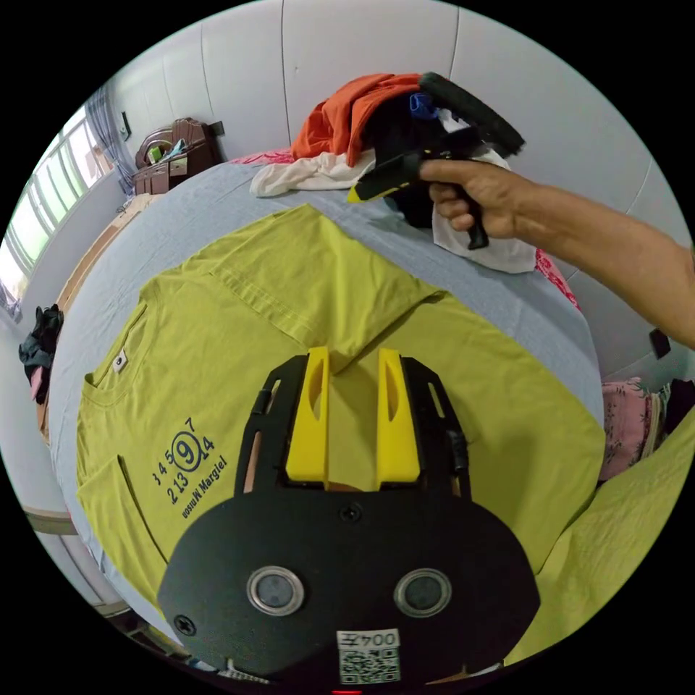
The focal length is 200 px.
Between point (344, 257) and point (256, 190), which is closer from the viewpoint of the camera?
point (344, 257)

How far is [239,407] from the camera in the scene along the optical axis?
0.661ft

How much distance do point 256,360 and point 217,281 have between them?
15.6 cm

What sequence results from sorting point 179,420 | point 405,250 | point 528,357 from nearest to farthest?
point 179,420 → point 528,357 → point 405,250

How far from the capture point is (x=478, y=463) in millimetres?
186

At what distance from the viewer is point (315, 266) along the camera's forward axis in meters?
0.267

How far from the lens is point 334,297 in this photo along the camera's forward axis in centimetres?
24.9

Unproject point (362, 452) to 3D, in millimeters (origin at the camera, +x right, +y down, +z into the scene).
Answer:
(10, 98, 191)

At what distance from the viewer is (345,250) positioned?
0.265 metres

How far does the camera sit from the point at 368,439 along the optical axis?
0.644ft

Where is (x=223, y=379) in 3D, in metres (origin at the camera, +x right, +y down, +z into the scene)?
(-0.152, 0.030, 0.212)

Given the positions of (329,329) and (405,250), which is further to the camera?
(405,250)

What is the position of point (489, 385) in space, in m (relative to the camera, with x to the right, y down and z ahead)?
(0.173, 0.039, 0.219)

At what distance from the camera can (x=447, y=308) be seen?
0.835ft

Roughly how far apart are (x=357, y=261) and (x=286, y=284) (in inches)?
4.00

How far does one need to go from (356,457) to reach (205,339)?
0.236m

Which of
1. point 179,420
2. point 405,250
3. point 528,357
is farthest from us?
point 405,250

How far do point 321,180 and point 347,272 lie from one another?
12.62 inches

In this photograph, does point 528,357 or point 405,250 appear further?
point 405,250

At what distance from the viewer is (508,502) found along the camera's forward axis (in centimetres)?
16.5

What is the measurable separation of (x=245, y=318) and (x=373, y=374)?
17.6cm

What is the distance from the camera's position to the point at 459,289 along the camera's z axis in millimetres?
276

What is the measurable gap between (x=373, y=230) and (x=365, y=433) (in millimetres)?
320
